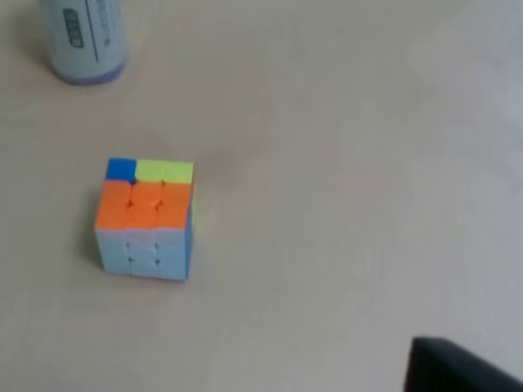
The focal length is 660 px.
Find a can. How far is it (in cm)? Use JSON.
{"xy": [85, 31], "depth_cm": 50.5}
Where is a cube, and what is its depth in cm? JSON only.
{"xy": [145, 218], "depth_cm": 38.7}
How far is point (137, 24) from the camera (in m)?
0.588
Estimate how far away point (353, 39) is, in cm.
56.2
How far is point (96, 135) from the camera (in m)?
0.510
